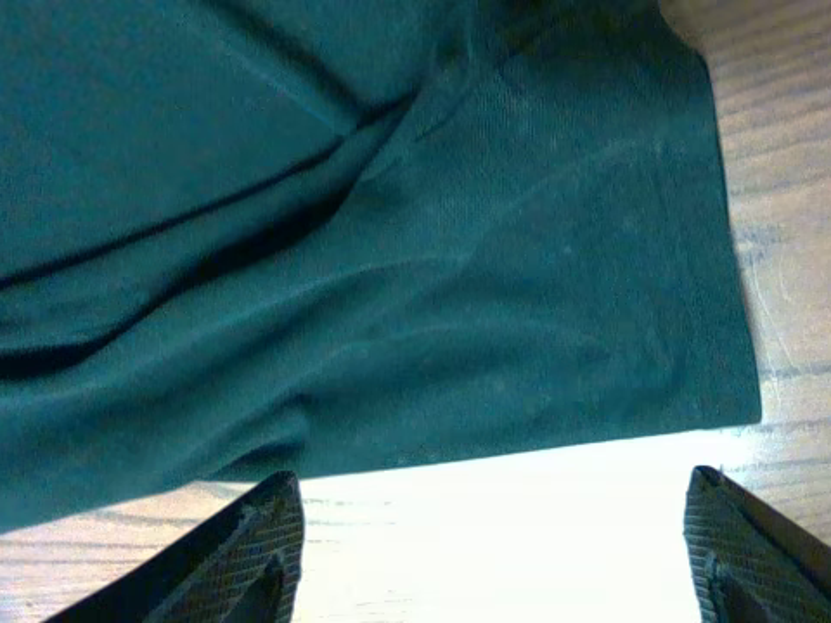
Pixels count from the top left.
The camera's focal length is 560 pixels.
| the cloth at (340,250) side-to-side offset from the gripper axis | 58 mm to the left |
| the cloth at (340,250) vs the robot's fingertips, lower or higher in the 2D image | higher |
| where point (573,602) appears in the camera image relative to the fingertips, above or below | below |
